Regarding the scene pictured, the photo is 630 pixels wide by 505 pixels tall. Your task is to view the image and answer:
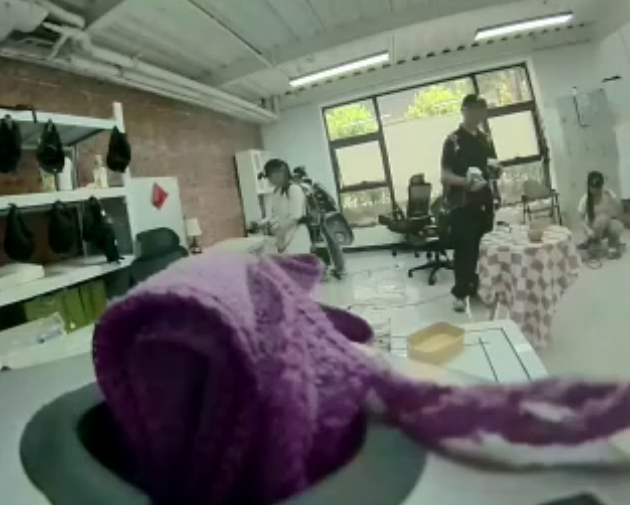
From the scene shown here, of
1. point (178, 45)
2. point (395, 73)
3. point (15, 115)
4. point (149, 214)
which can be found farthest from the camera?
point (395, 73)

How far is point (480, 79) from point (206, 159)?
4.738 m

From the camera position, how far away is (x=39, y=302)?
4.361ft

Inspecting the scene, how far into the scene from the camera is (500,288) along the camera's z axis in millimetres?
2130

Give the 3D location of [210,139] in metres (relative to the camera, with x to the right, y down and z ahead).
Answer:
(-1.399, -1.533, 3.810)

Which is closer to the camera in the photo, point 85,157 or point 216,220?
point 85,157

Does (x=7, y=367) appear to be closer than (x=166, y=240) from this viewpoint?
Yes

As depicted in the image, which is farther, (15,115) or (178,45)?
(178,45)

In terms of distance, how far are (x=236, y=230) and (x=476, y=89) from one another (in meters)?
4.639

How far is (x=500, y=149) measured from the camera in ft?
16.078

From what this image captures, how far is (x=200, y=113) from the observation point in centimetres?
359.0

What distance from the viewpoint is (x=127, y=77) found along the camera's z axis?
2057mm

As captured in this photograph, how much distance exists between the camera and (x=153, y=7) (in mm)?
1704

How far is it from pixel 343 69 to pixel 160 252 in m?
3.029

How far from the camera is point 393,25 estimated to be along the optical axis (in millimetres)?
2781

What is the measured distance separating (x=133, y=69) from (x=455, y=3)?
3371mm

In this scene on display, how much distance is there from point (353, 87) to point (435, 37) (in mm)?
1656

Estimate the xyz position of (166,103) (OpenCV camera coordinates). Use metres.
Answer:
(-1.671, -1.700, 2.930)

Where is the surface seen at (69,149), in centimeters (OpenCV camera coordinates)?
(-185.2, -72.5, 173.3)

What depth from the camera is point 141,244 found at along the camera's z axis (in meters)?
1.733

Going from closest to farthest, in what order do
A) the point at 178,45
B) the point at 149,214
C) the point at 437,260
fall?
the point at 149,214
the point at 178,45
the point at 437,260

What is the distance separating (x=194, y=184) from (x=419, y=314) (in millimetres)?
2852

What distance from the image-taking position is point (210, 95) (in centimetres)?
323.6
